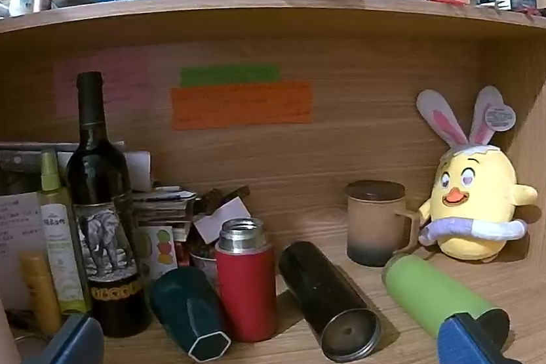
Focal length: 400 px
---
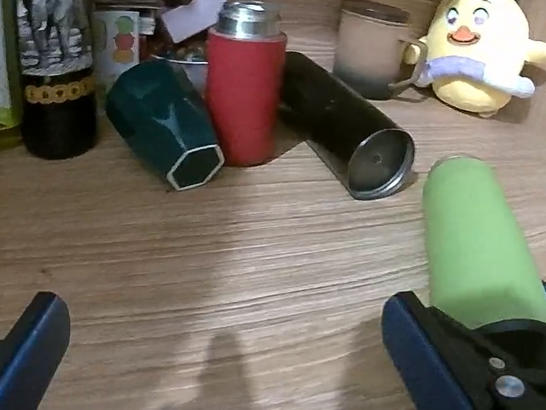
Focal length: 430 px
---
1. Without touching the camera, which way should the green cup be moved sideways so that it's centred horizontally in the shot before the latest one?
Left
